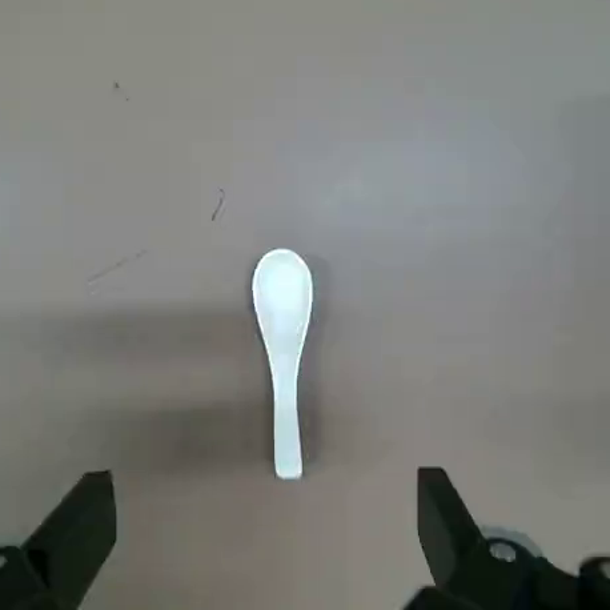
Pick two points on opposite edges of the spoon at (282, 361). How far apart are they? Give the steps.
True size ≈ 14.7 cm
Endpoints: (282, 249), (282, 478)
Size in pixels = 478 − 249 = 229 px
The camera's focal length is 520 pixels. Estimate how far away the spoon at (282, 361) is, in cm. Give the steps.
Depth = focal length × true size ÷ size in pixels = 520 × 14.7 ÷ 229 = 33.4 cm
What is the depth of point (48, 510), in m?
0.338
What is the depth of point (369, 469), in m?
0.334
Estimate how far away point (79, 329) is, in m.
0.329
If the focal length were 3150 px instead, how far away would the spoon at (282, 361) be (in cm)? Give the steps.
Depth = focal length × true size ÷ size in pixels = 3150 × 14.7 ÷ 229 = 202.2 cm
